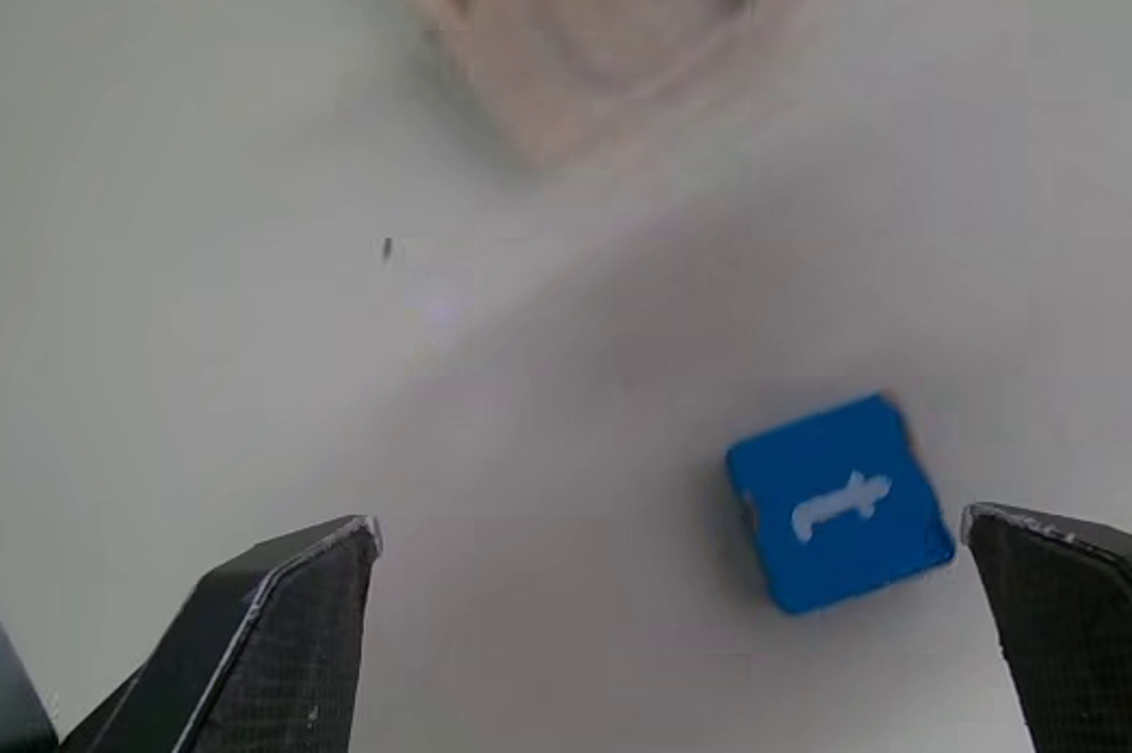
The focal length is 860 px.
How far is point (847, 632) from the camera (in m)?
0.136
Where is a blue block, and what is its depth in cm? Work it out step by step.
Pixel: (836, 492)
Edges: (810, 419), (870, 588)
Apparent size = √((870 - 810)² + (588 - 419)²) = 179 px
Actual size ≈ 2.8 cm
Depth = focal length · actual size / apparent size = 860 · 2.8 / 179 = 13.5 cm
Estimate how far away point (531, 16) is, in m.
0.146
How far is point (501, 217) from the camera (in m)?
0.151
